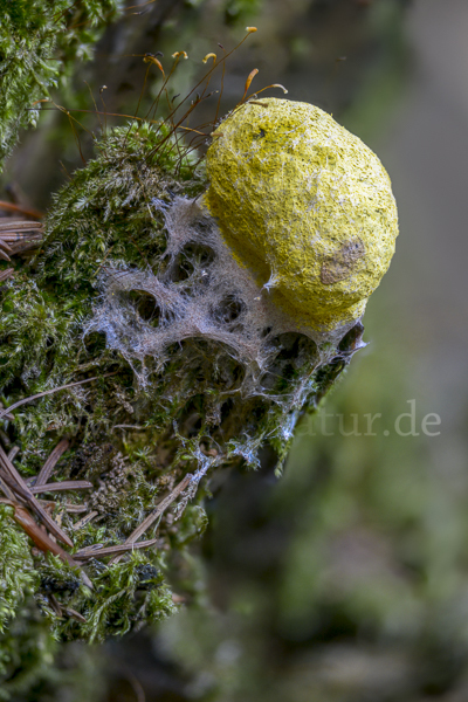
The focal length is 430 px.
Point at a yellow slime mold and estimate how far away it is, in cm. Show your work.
Location: (303, 208)
Edges: (247, 103), (359, 316)
Span in pixels = √((359 - 247)² + (316 - 103)²) = 241 px
Physical span ≈ 3.5 cm
Distance from the camera = focal length × physical span / span in pixels = 430 × 3.5 / 241 = 6.2 cm
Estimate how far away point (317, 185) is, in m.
0.061
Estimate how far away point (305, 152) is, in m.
0.061
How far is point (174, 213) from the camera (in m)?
0.075
